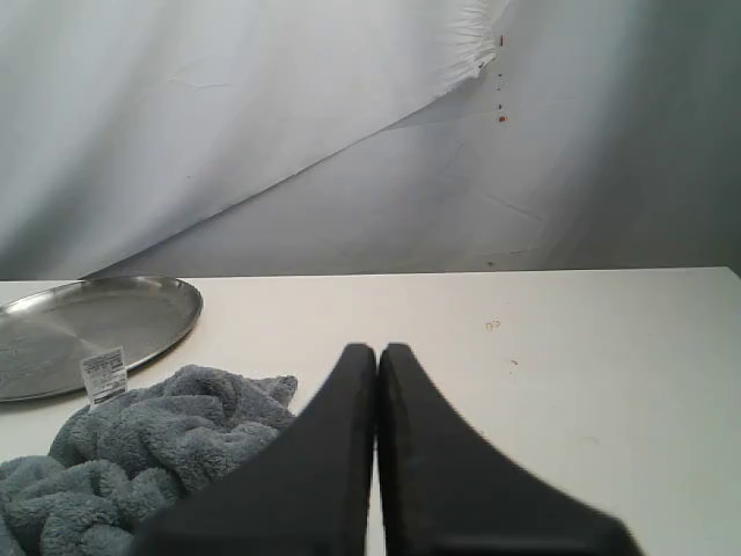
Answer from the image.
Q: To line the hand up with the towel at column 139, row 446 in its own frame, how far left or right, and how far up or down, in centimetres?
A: It's 14.0 centimetres left and 16.0 centimetres down.
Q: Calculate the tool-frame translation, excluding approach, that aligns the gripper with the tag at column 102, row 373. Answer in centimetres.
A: You'd move 19.9 centimetres left and 16.1 centimetres down.
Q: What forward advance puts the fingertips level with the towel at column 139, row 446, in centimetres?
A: I'd say 19.1 centimetres.
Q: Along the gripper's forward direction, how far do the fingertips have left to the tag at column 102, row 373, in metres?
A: 0.275 metres or so.
